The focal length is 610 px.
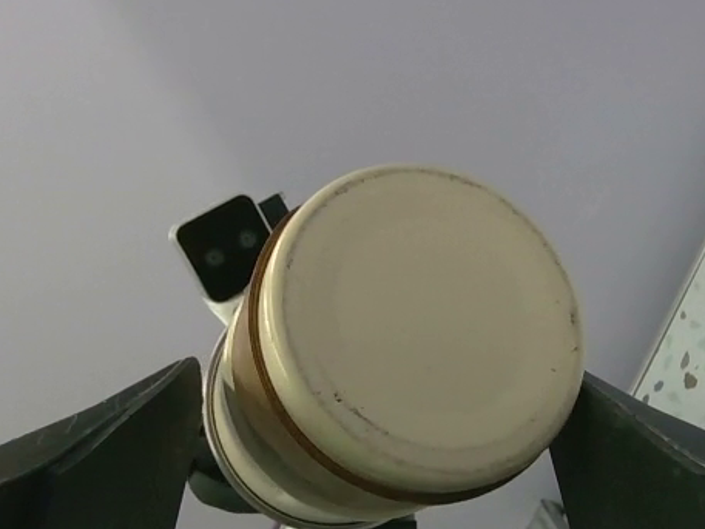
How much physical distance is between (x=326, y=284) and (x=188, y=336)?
65.5 cm

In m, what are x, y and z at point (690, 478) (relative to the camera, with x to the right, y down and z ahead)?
(0.042, 0.027, 0.073)

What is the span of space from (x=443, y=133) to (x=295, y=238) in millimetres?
618

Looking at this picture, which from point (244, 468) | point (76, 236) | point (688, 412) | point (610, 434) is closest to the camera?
point (610, 434)

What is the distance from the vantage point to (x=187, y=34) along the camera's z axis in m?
0.657

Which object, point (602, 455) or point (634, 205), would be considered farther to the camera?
point (634, 205)

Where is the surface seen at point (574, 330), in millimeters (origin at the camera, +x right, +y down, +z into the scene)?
(42, 12, 112)

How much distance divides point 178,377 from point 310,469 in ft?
0.132

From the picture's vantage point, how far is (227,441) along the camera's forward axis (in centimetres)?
14.6

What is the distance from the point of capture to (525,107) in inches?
27.42

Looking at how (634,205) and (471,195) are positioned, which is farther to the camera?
(634,205)

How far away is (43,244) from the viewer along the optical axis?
0.690 metres

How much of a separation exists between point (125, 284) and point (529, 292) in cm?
66.3

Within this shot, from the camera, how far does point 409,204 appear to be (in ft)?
0.374

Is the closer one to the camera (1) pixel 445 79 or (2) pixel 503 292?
(2) pixel 503 292

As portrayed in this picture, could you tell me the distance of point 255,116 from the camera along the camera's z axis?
678 mm

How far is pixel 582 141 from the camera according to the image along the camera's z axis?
71.0 centimetres

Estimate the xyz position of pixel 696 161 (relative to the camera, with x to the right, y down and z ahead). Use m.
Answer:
(0.417, -0.125, 0.723)

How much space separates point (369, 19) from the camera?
0.666 m

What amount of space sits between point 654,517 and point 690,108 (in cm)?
75.5

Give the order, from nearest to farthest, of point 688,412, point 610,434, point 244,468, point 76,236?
1. point 610,434
2. point 244,468
3. point 688,412
4. point 76,236

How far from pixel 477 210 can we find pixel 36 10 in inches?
26.65

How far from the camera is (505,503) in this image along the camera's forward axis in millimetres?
819
